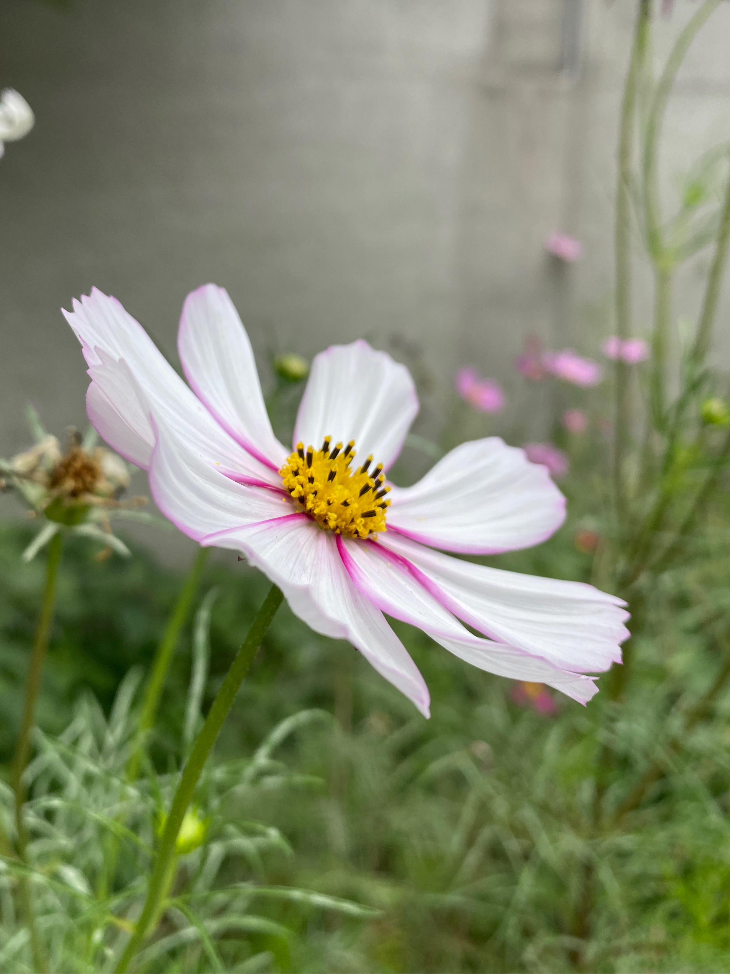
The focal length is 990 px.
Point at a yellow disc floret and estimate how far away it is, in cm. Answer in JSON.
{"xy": [337, 489], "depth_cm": 12.2}
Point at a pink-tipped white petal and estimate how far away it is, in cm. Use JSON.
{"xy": [443, 625], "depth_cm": 10.6}
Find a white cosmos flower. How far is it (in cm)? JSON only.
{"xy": [345, 499], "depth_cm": 12.1}
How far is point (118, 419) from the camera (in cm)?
9.4
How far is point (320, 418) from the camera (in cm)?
14.4
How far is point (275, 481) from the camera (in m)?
0.125
